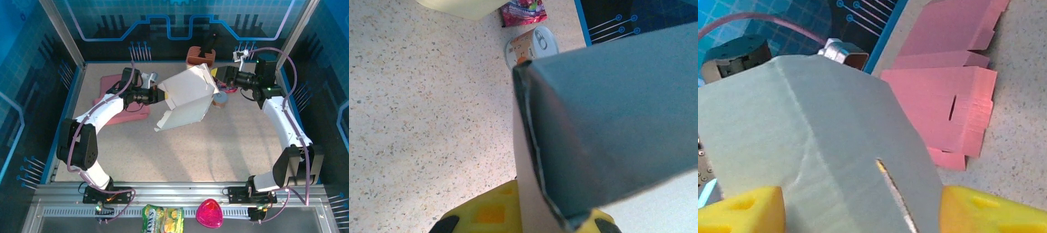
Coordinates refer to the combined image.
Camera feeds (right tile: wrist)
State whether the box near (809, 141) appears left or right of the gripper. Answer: Left, no doubt.
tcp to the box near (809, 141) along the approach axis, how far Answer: Around 0.014m to go.
